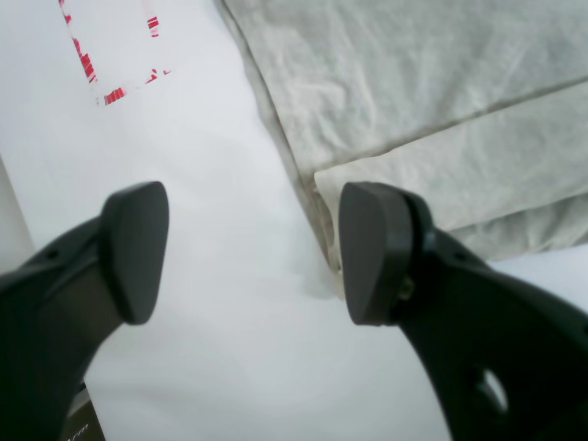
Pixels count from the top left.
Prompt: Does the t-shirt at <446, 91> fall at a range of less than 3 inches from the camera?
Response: No.

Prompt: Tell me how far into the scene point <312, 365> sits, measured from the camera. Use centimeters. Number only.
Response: 25.4

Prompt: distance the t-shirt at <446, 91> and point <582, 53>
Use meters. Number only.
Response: 0.064

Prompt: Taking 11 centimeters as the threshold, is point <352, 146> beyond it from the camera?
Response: Yes.

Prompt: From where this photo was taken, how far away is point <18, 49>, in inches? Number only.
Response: 11.5

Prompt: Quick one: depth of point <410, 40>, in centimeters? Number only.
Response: 20.6

